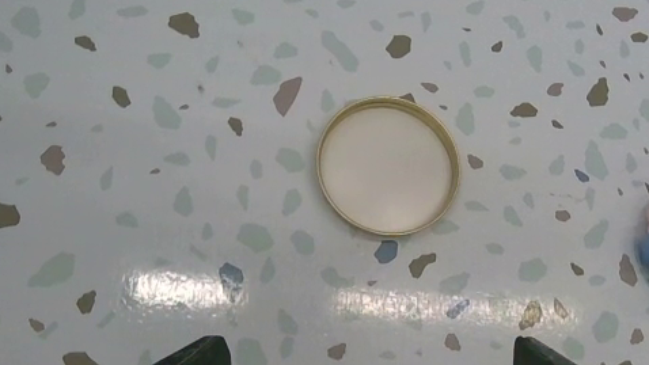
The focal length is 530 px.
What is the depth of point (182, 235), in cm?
29.0
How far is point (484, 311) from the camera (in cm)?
31.5
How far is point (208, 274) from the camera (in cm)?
28.9
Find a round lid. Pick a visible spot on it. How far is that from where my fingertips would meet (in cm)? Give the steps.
Where the fingertips would meet: at (369, 348), depth ~ 14.8 cm
Round lid: at (387, 160), depth ~ 32.0 cm
Forward = object depth - fingertip depth = 32.0 - 14.8 = 17.2 cm
Right of the fingertips ~ 0.2 cm
Down from the fingertips ~ -8.5 cm
Straight-line distance = sqrt(forward**2 + right**2 + down**2) = sqrt(17.2**2 + 0.2**2 + (-8.5)**2) = 19.2 cm
